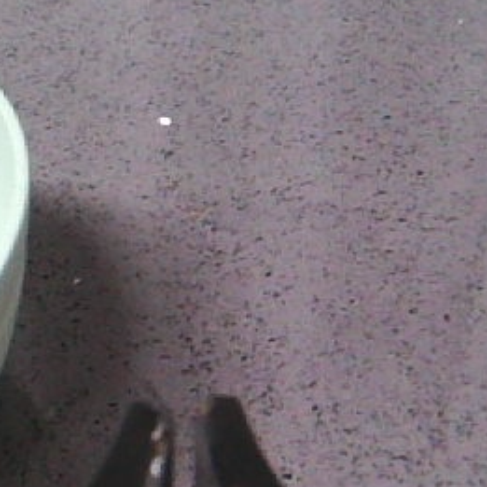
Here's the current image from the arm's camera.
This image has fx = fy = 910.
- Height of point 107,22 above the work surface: 0 centimeters
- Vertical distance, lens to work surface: 24 centimeters
